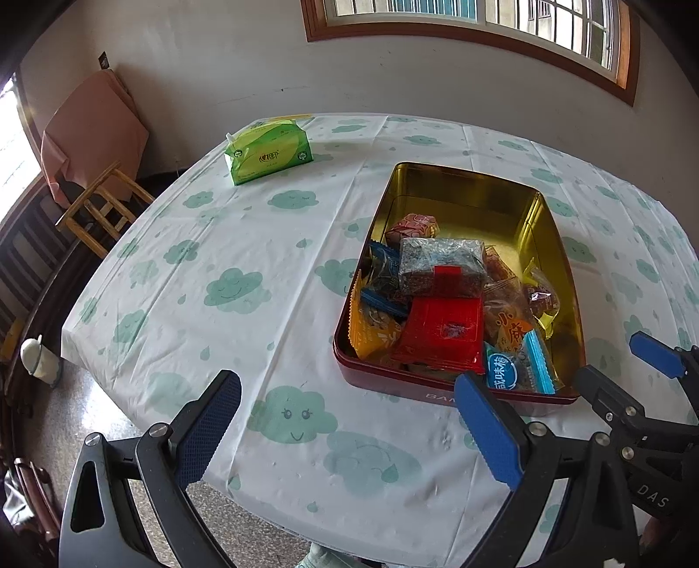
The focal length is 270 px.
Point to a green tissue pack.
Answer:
[269, 151]

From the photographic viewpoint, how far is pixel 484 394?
0.283 feet

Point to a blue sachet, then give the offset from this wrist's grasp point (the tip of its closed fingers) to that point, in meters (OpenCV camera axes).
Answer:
(516, 369), offset (0.100, 0.008, 0.003)

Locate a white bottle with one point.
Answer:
(37, 356)

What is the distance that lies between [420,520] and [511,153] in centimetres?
55.7

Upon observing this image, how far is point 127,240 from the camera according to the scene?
0.356 metres

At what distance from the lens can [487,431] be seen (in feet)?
0.249

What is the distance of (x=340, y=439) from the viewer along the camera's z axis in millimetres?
169

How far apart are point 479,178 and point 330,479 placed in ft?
1.045

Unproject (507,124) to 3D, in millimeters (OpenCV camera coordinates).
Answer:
(703, -762, 851)

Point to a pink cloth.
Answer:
(94, 144)

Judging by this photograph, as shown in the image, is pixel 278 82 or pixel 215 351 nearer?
pixel 215 351

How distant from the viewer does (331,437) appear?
17.1cm

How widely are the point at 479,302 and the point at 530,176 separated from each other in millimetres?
330

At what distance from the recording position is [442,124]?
0.468 meters

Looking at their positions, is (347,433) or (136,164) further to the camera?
(136,164)

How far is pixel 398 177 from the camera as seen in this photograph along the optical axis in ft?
0.923

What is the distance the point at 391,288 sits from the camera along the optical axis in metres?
0.195

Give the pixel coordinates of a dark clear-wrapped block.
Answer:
[441, 264]

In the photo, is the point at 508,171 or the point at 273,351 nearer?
the point at 273,351

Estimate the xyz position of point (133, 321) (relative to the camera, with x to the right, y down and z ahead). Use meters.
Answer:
(-0.257, 0.029, 0.248)

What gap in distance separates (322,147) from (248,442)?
452 millimetres

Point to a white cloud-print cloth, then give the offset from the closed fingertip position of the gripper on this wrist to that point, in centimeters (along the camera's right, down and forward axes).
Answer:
(227,289), offset (-12.3, -4.3, 12.7)
